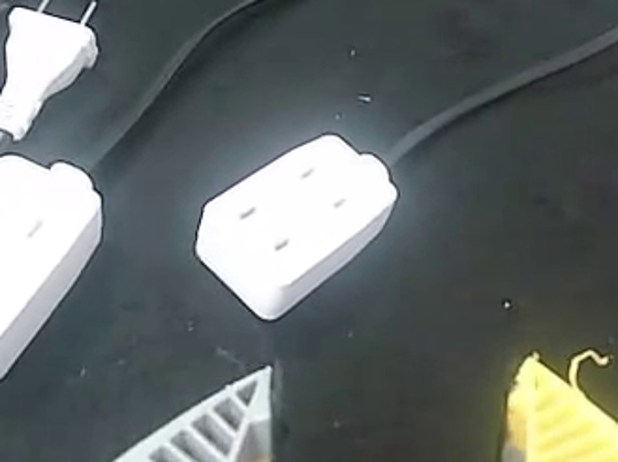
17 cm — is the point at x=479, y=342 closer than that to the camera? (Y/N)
N
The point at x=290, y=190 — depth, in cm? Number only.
21.8
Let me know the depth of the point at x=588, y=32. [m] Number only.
0.314
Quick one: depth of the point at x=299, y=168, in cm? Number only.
22.4
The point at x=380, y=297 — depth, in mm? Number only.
230
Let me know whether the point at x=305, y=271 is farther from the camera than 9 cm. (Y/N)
Y
